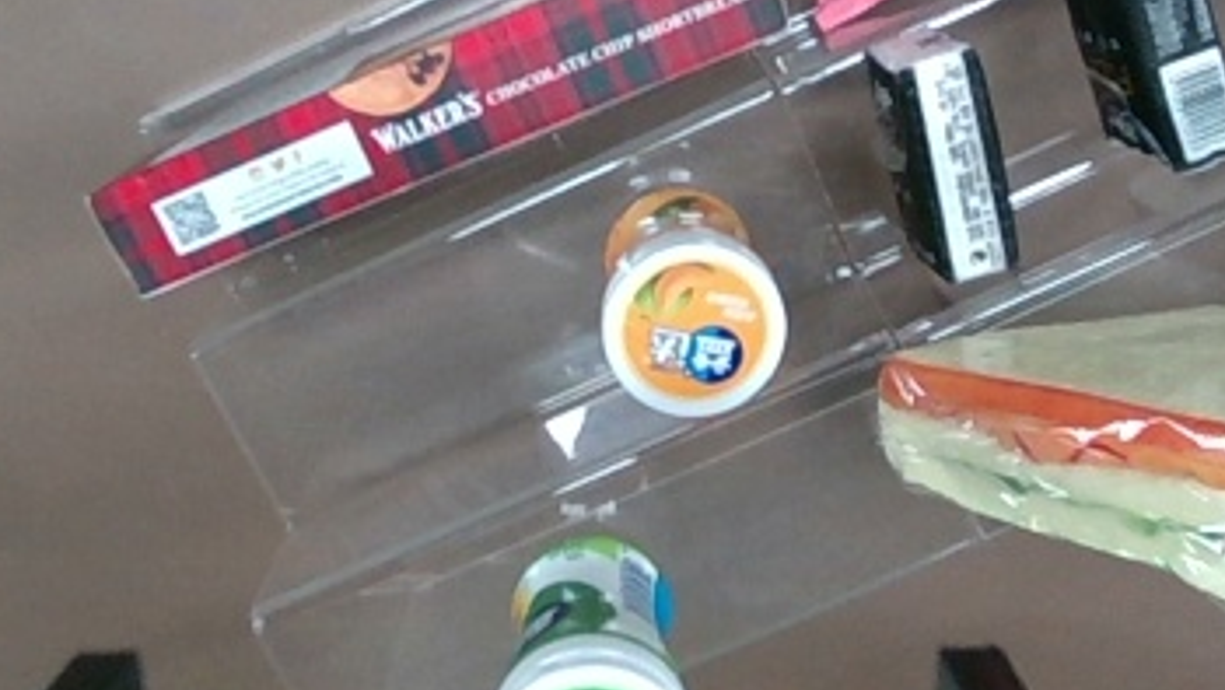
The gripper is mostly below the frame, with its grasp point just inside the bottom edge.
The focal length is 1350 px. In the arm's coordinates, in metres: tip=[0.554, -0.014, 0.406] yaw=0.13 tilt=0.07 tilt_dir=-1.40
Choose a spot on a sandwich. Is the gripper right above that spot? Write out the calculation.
Sandwich: pixel (1195, 443)
Spot straight below the gripper: (615, 142)
Offset right in the image ≈ 0.153 m
Offset up in the image ≈ -0.050 m
Image right, in the arm's axes = (cos(yaw), sin(yaw)) = (cos(0.13), sin(0.13)) = (0.992, 0.130)
Image up, in the arm's axes = (-sin(yaw), cos(yaw)) = (-0.130, 0.992)
Move = offset right × image right + offset up × image up = 0.153 × (0.992, 0.130) + (-0.050) × (-0.130, 0.992) = (0.158, -0.030) m
New position = tip + move = (0.554, -0.014) + (0.158, -0.030) = (0.712, -0.044) m
Length of the move = √(0.158² + (-0.030)²) = 0.161 m
Lined up (within 0.02 m)? 0.161 ≥ 0.02, so no
